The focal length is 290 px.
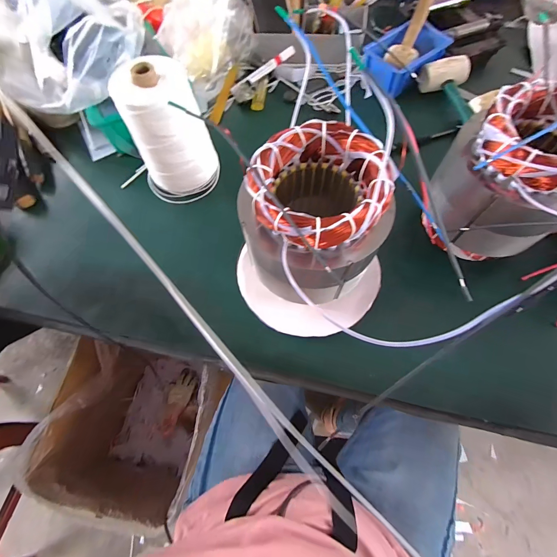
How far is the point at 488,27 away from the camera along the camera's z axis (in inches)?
22.80

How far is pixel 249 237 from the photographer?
302mm

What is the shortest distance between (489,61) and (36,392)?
1.669 meters

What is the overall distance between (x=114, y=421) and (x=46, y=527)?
408 millimetres

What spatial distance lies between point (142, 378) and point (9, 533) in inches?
21.74

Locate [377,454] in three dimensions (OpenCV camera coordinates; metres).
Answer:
(0.172, 0.304, 0.508)

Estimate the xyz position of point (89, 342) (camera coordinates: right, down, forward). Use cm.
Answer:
(-48.1, 16.2, 75.0)

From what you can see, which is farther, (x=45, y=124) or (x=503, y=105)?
(x=45, y=124)

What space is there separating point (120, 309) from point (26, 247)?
21.2cm

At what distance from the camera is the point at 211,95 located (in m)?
0.614

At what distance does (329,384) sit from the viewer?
0.384 m

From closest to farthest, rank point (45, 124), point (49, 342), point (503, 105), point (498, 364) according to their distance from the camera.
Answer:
1. point (503, 105)
2. point (498, 364)
3. point (45, 124)
4. point (49, 342)

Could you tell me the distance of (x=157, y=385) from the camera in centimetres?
99.8

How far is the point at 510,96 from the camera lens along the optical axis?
1.022 ft

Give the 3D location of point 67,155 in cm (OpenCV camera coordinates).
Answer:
(-39.1, -22.9, 54.5)

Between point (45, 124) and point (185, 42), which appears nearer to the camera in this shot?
point (185, 42)

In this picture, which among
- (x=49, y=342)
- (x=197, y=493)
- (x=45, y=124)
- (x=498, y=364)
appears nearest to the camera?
(x=498, y=364)

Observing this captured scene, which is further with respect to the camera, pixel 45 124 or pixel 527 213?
pixel 45 124

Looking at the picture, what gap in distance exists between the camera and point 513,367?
1.361 feet

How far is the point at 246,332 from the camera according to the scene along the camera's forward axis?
1.301ft

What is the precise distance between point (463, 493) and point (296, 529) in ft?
3.073

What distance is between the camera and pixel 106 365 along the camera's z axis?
799 mm

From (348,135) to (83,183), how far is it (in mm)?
251
